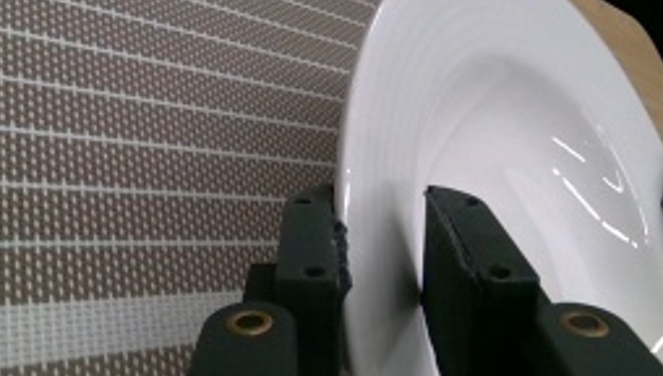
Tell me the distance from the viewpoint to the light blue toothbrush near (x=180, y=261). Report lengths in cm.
No light blue toothbrush in view, so I can't say.

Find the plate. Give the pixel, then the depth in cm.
(x=523, y=126), 19.2 centimeters

